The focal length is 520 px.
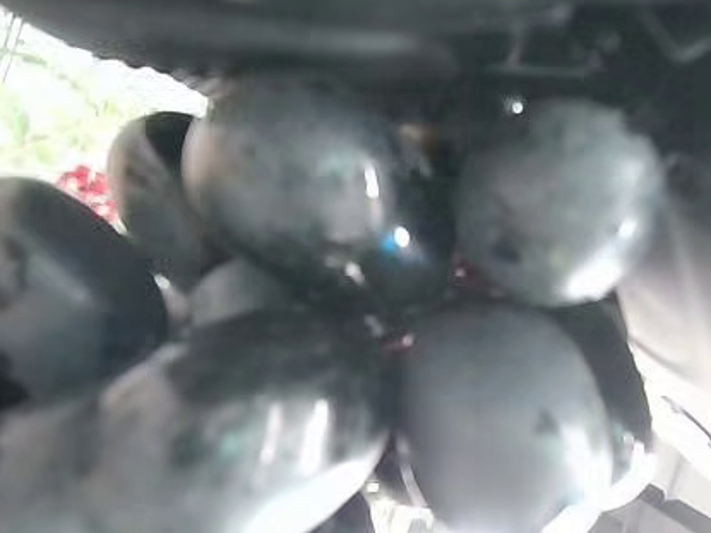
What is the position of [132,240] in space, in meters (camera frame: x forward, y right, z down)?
(0.097, -0.040, -0.005)

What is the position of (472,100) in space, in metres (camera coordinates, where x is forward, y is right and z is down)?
(0.094, 0.021, -0.030)

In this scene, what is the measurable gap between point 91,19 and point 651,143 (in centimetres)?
10.0

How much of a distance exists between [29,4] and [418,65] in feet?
0.209

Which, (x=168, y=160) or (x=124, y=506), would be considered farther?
(x=168, y=160)

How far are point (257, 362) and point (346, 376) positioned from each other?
0.049ft

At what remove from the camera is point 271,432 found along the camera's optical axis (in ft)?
0.249

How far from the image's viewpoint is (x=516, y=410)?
87 mm

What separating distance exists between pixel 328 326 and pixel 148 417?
3.0cm

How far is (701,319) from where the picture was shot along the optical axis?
97 millimetres

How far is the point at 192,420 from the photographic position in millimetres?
73

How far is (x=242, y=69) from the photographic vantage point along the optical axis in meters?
0.090

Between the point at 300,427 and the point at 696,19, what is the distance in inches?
3.52

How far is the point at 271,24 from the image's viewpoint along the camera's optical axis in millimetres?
82

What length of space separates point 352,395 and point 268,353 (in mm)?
15

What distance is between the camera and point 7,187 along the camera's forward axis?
0.286ft

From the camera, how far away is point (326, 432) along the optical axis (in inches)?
3.17

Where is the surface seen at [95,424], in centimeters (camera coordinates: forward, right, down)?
(7.4, -3.6, 2.2)

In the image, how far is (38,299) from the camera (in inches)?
3.18
